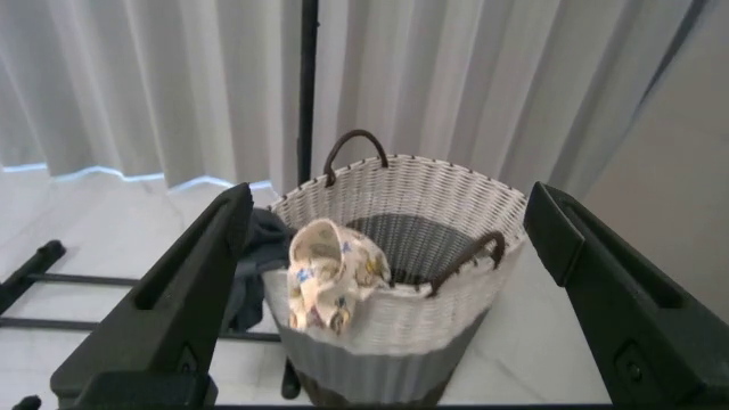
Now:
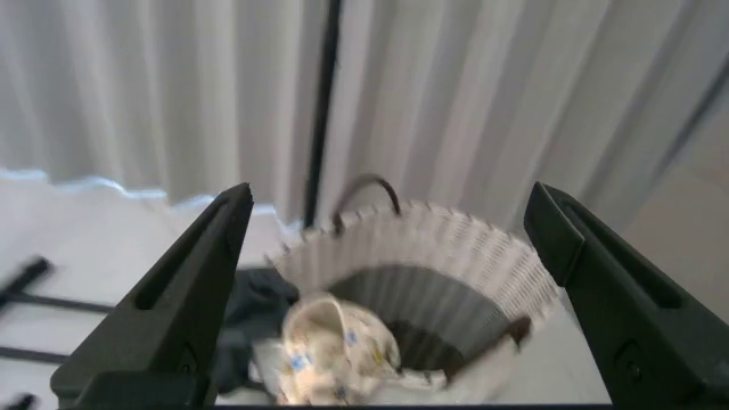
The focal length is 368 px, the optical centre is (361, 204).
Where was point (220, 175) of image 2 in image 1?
[216, 154]
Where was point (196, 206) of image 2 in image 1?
[194, 186]
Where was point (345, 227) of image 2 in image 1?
[336, 176]
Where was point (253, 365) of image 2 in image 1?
[265, 301]
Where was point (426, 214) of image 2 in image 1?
[411, 163]
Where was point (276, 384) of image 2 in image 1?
[286, 311]
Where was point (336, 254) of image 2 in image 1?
[330, 202]
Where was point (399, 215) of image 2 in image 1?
[386, 165]
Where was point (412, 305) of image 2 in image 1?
[406, 251]
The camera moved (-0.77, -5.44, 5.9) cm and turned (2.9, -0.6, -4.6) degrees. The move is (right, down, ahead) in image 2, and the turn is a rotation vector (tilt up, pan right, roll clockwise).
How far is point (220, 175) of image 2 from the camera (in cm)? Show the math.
In image 1: (216, 154)
Lens distortion: small
Without the rotation = (216, 154) rotated by (-2.9, 0.6, 4.6) degrees = (225, 162)
Disparity in y = 162 − 175 = -13 px
Pixels from centre = 162 − 204 = -42 px
Depth = (focal length × move down − pixels from centre × move ahead) ÷ disparity = (368 × (-5.44) − (-42) × 5.9) ÷ (-13) = (-2001.92 − (-247.8)) ÷ (-13) = -1754.12 ÷ (-13) = 134.9 cm
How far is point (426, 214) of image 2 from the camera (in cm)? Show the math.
In image 1: (411, 163)
Lens distortion: small
Without the rotation = (411, 163) rotated by (-2.9, 0.6, 4.6) degrees = (417, 186)
Disparity in y = 186 − 214 = -28 px
Pixels from centre = 186 − 204 = -18 px
Depth = (focal length × move down − pixels from centre × move ahead) ÷ disparity = (368 × (-5.44) − (-18) × 5.9) ÷ (-28) = (-2001.92 − (-106.2)) ÷ (-28) = -1895.72 ÷ (-28) = 67.7 cm
